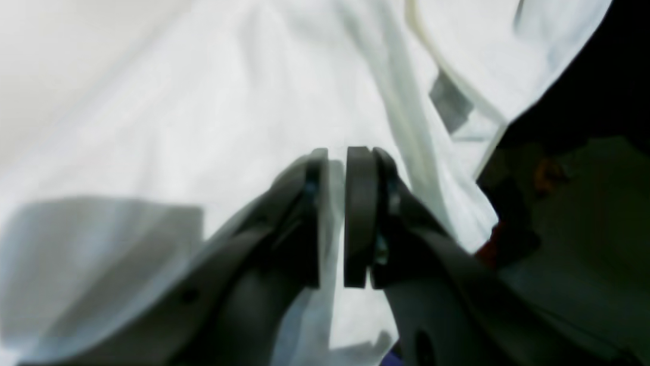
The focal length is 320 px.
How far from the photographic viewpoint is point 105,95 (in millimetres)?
109

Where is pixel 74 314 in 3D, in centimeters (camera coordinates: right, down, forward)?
(-7.8, 4.1, 10.5)

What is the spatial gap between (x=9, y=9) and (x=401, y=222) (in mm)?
126

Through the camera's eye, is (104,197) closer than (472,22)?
Yes

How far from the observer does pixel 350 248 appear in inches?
3.73

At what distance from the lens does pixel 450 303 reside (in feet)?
0.203

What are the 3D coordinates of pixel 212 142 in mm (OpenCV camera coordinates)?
(-38, -14, 115)

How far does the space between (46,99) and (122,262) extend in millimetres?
55

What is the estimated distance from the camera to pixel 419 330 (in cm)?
7.7

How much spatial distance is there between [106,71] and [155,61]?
1.6 cm

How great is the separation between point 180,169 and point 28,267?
49 mm

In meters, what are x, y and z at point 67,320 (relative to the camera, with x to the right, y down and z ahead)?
(-0.080, 0.043, 0.105)

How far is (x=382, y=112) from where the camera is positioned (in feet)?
0.432

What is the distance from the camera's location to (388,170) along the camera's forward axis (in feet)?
0.327

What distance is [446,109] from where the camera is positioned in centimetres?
18.8

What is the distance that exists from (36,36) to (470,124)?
0.206 meters

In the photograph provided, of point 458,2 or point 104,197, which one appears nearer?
point 104,197

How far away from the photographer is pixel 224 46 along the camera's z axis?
115mm

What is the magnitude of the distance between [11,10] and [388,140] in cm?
12.6

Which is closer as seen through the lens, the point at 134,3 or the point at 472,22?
the point at 134,3

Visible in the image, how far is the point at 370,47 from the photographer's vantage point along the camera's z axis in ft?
0.403
